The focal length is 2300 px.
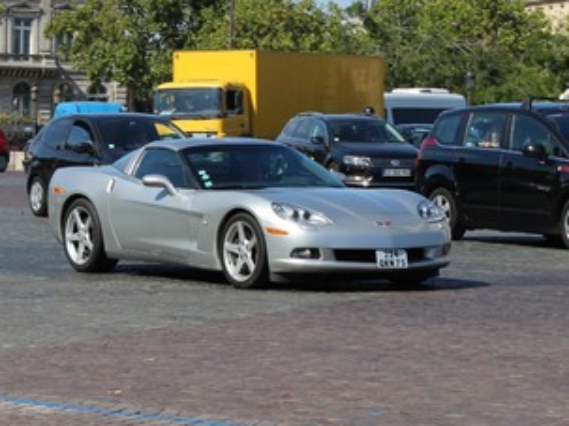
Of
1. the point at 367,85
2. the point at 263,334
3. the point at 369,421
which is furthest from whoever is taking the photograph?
the point at 367,85

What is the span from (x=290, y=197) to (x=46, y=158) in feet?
51.2

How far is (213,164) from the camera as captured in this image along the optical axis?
19867 millimetres

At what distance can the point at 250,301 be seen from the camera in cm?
1769

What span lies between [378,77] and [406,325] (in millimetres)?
36996

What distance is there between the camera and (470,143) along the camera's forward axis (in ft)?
86.1

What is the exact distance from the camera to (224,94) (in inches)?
1877

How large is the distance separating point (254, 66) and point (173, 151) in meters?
28.5

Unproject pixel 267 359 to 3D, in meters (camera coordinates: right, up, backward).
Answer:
(-0.10, -0.86, -13.52)

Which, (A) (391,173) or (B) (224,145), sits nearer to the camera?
(B) (224,145)

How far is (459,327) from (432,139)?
11569 millimetres

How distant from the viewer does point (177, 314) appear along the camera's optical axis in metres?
16.5

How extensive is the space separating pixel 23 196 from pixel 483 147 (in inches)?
729

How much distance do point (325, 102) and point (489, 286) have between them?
31747 mm

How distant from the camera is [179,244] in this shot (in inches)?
772

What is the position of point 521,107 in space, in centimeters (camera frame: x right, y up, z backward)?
(265, 118, -2584)

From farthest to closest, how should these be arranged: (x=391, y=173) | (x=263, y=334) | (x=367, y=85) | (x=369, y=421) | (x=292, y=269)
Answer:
1. (x=367, y=85)
2. (x=391, y=173)
3. (x=292, y=269)
4. (x=263, y=334)
5. (x=369, y=421)

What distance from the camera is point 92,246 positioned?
20606 mm

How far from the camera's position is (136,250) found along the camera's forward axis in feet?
66.0

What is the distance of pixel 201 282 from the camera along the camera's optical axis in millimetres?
19738

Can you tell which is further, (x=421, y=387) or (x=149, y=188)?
(x=149, y=188)

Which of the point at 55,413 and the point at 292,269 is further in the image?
the point at 292,269

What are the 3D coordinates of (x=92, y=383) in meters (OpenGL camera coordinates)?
(-1.02, -0.91, -12.24)
